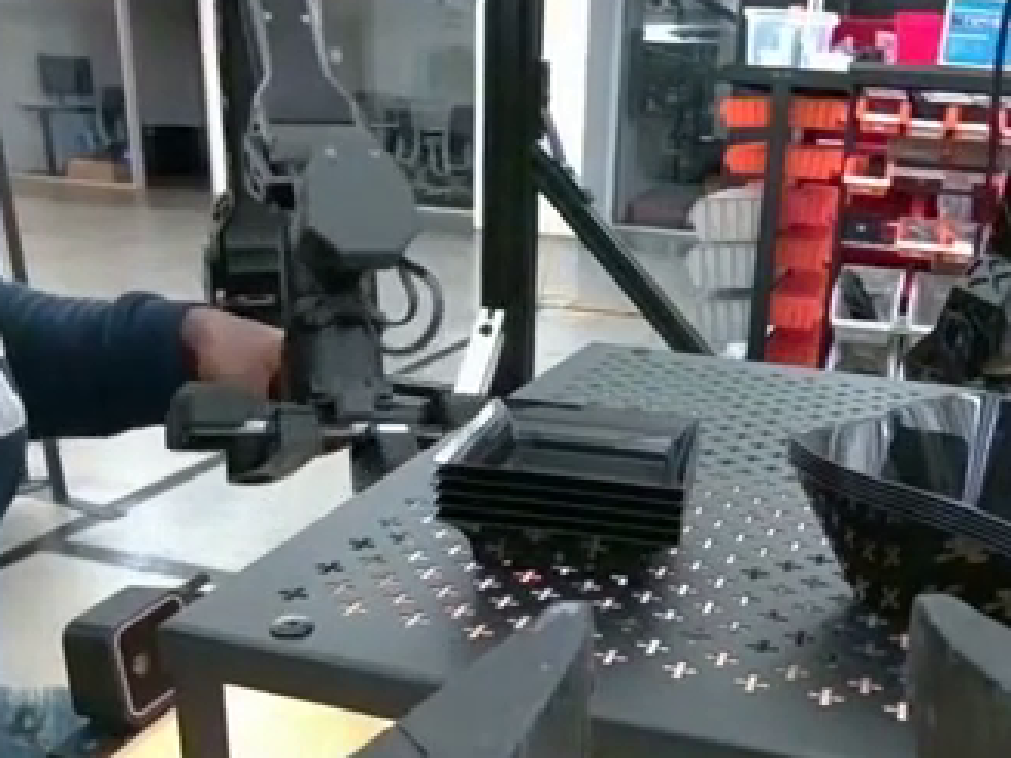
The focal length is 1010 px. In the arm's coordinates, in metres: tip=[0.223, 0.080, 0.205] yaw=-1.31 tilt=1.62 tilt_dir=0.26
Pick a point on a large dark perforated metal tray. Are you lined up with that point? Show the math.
Large dark perforated metal tray: pixel (734, 632)
Going straight down, the gripper lands: below the image
Gap right in the image ≈ 0.012 m
Gap up in the image ≈ 0.116 m
Image right, in the arm's axes = (cos(yaw), sin(yaw)) = (cos(-1.31), sin(-1.31)) = (0.258, -0.966)
Image up, in the arm's axes = (-sin(yaw), cos(yaw)) = (0.966, 0.258)
Move = gap right × image right + gap up × image up = 0.012 × (0.258, -0.966) + 0.116 × (0.966, 0.258) = (0.115, 0.018) m
Target = tip + move = (0.223, 0.080) + (0.115, 0.018) = (0.338, 0.098) m
Distance to move = √(0.115² + 0.018²) = 0.116 m
Lined up (within 0.02 m)? 0.116 ≥ 0.02, so no
